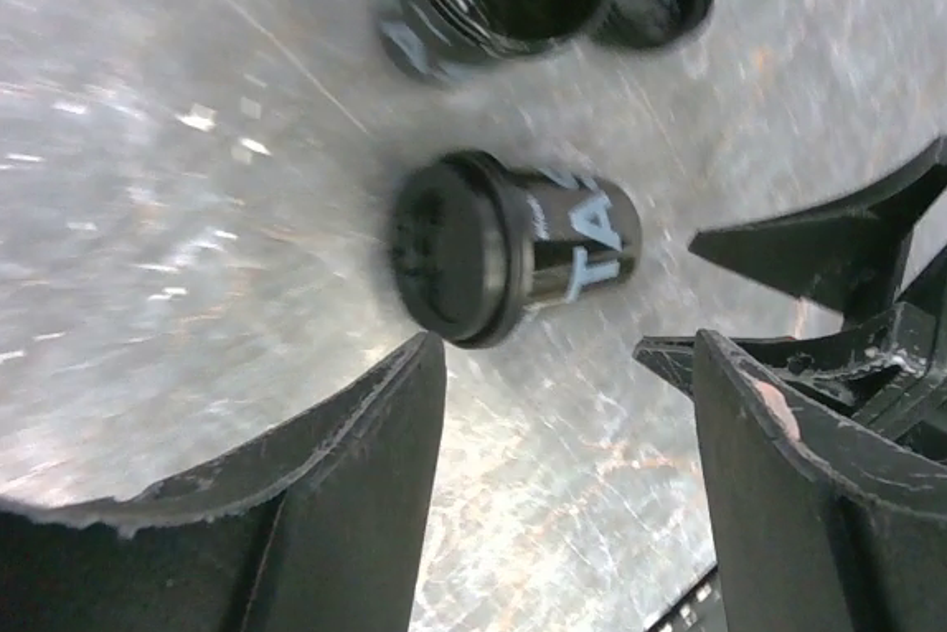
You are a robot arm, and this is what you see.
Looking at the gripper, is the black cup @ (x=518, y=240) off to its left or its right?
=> Left
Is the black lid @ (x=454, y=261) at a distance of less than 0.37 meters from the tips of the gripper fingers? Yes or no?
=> Yes
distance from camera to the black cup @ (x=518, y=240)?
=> Approx. 0.294 meters
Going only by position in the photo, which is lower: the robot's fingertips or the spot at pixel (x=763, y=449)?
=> The spot at pixel (x=763, y=449)
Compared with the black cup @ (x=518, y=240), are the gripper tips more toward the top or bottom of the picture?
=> Bottom
